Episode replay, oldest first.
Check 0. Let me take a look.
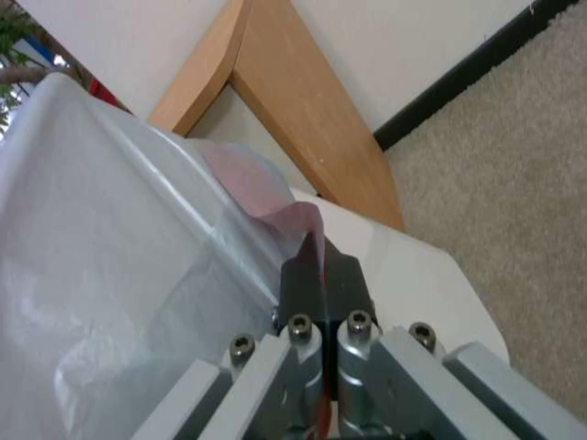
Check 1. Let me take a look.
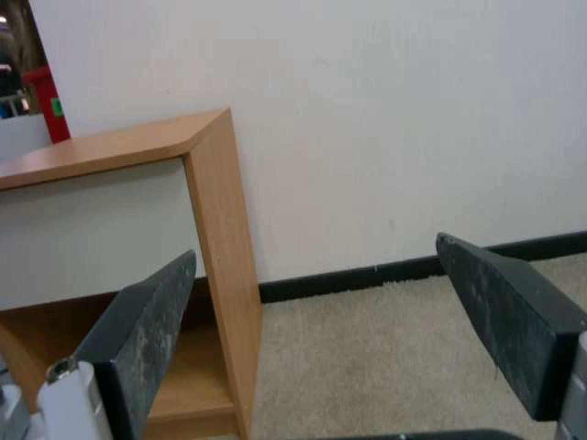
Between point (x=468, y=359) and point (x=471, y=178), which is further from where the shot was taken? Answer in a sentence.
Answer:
Comparing how far point (x=471, y=178) and point (x=468, y=359) are from the camera, the farther is point (x=471, y=178).
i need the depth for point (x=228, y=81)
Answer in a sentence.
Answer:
In this image, the depth of point (x=228, y=81) is roughly 73 cm.
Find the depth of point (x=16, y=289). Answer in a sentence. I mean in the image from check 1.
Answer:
From the lens, point (x=16, y=289) is about 48 cm away.
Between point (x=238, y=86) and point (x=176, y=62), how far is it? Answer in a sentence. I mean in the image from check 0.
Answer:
A straight line from point (x=176, y=62) to point (x=238, y=86) would be 43 cm long.
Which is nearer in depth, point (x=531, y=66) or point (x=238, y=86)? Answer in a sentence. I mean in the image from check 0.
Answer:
Between point (x=531, y=66) and point (x=238, y=86), the one more in the foreground is point (x=238, y=86).
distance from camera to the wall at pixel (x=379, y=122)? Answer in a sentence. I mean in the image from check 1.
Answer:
In camera coordinates, the wall at pixel (x=379, y=122) has a depth of 77 cm.
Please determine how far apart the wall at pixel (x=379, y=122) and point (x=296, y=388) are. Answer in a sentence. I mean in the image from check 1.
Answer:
Measured in 3D, the distance from the wall at pixel (x=379, y=122) to point (x=296, y=388) is 53 cm.
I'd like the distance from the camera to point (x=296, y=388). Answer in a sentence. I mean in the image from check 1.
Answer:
The camera depth at point (x=296, y=388) is 68 cm.
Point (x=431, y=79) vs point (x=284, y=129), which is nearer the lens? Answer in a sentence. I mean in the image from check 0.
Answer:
Of point (x=431, y=79) and point (x=284, y=129), the shallower in depth is point (x=284, y=129).
